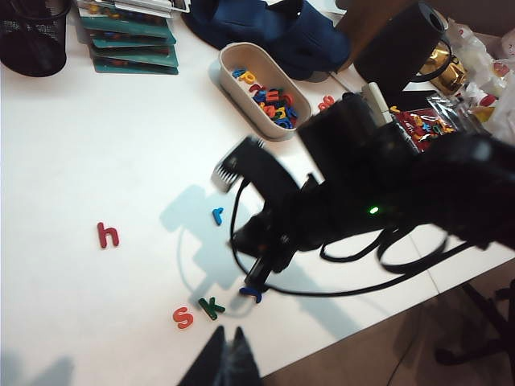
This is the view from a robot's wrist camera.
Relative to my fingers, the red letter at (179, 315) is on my left.
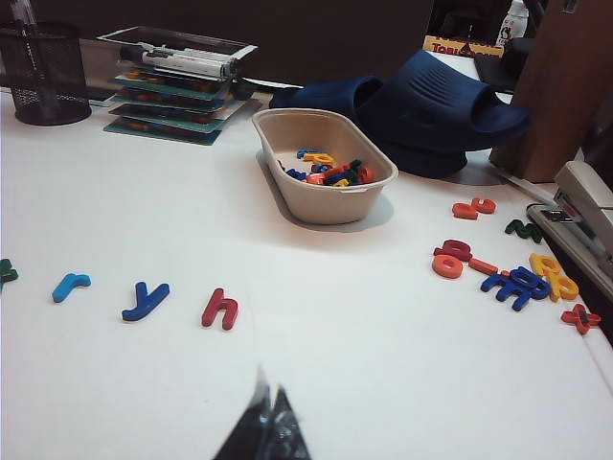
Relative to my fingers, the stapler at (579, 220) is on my right.
